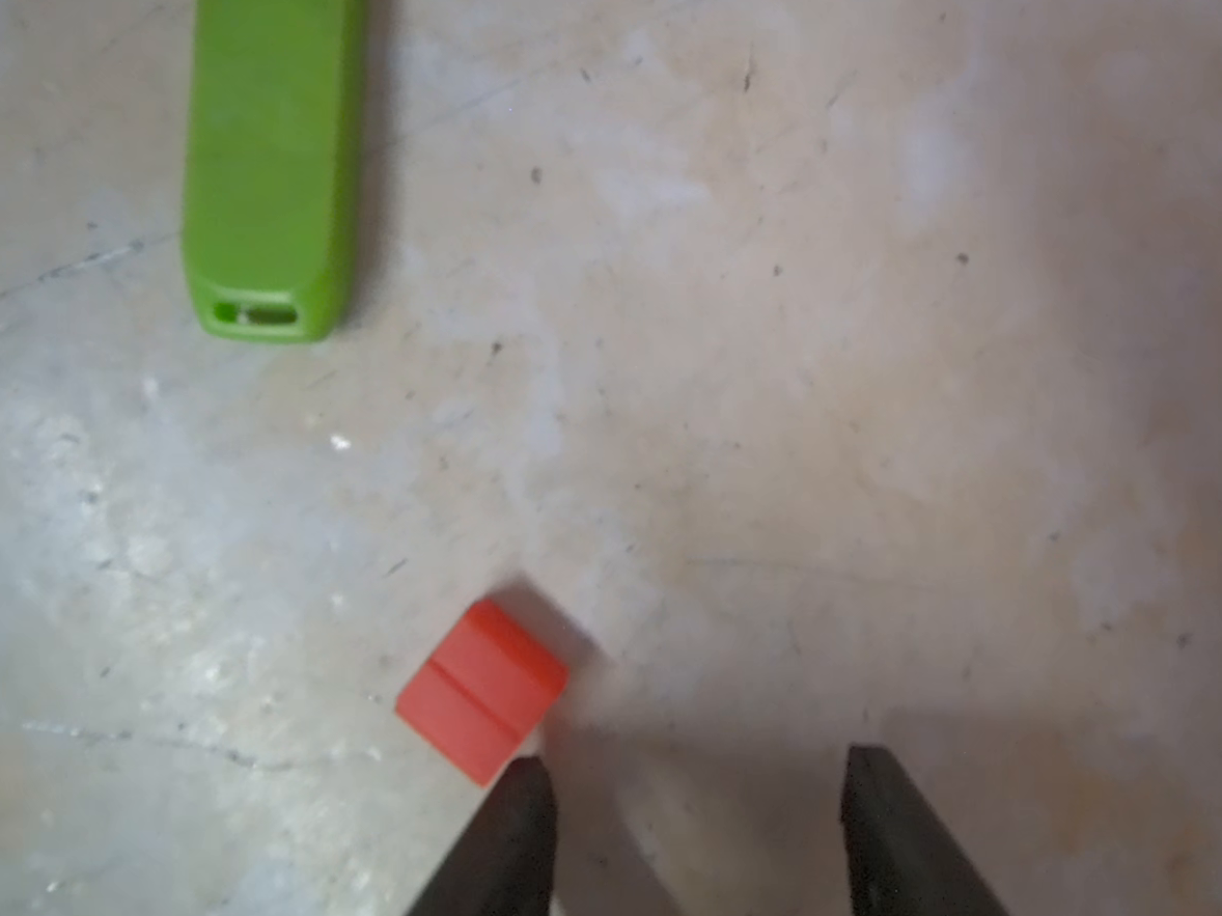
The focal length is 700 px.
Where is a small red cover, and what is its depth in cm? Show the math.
Position in the image: (483, 687)
Opposite edges: (435, 651), (534, 733)
Size in pixels = √((534 − 435)² + (733 − 651)²) = 129 px
Physical size ≈ 1.7 cm
Distance = focal length × physical size / size in pixels = 700 × 1.7 / 129 = 9.2 cm
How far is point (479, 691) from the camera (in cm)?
9.3
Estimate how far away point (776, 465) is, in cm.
10.2
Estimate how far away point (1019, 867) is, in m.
0.10
